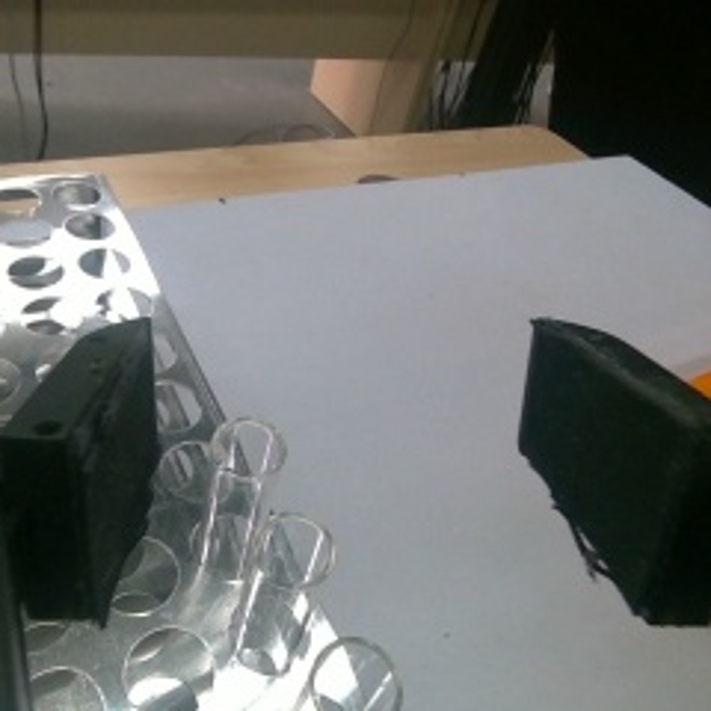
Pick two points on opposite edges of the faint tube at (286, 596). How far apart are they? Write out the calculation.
Real size ≈ 1.7 cm
Edge pixels: (246, 582), (313, 606)
Size in the image = √((313 − 246)² + (606 − 582)²) = 71 px
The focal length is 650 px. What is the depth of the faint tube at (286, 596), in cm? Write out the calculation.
Distance = focal length × real size ÷ size in the image = 650 × 1.7 ÷ 71 = 15.6 cm
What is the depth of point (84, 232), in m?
0.241
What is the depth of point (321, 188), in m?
0.484
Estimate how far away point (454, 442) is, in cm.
29.4
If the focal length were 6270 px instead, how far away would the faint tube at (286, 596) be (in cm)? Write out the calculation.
Distance = focal length × real size ÷ size in the image = 6270 × 1.7 ÷ 71 = 150.1 cm
